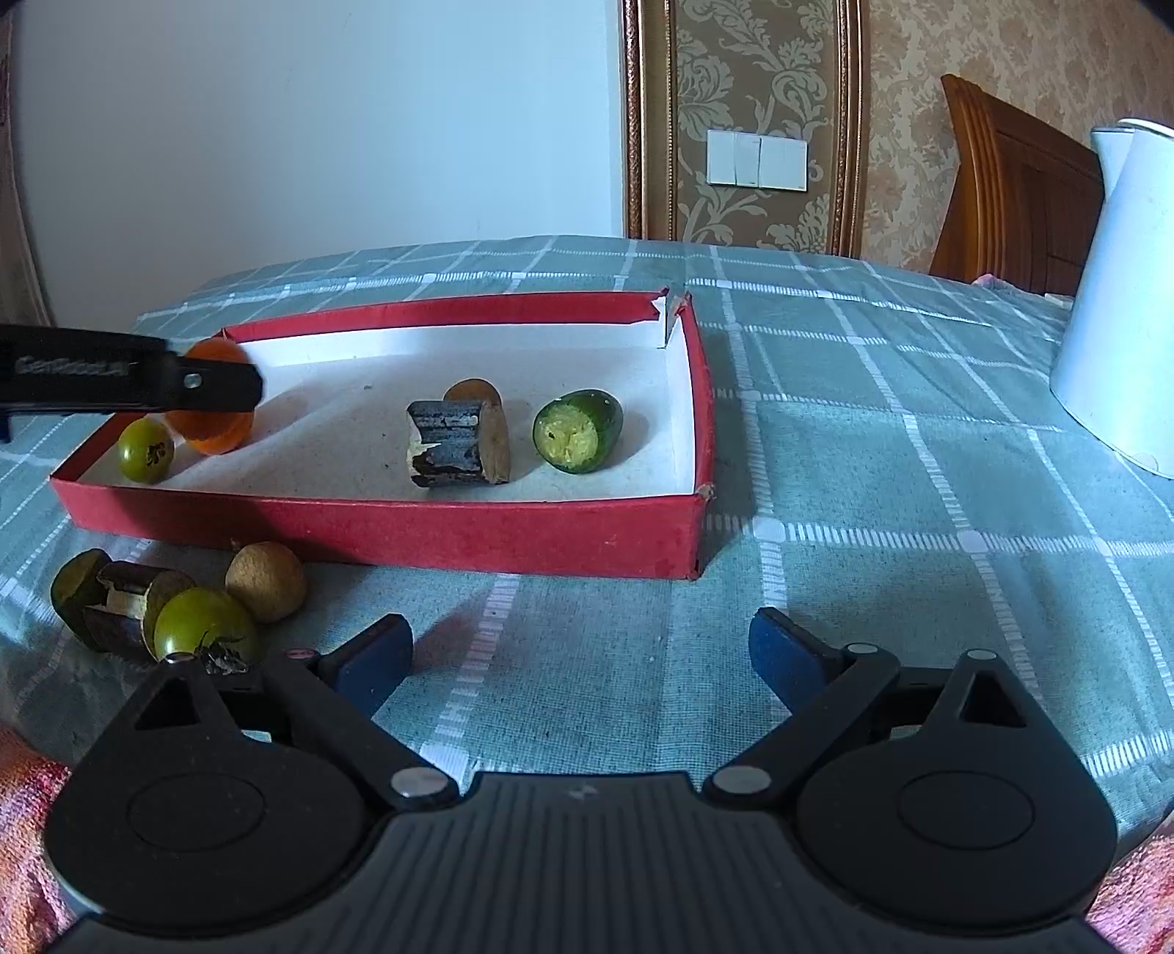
On the horizontal interval spanning the centers of the cucumber stub at x=577, y=428 and the green tomato at x=197, y=617, which end, left or right, is the cucumber stub at x=577, y=428 at?
Right.
Imagine arms parked at each side of the frame. Which arm, left or right, would need to stretch less to reach the green tomato at x=197, y=617?
Left.
For which would a laser rangefinder at the camera measure a shorter light flight time: the cucumber stub at x=577, y=428 or the green tomato at x=197, y=617?
The green tomato.
Would the lens need a shorter focus distance for the cucumber stub at x=577, y=428 than for the green tomato at x=197, y=617?
No.
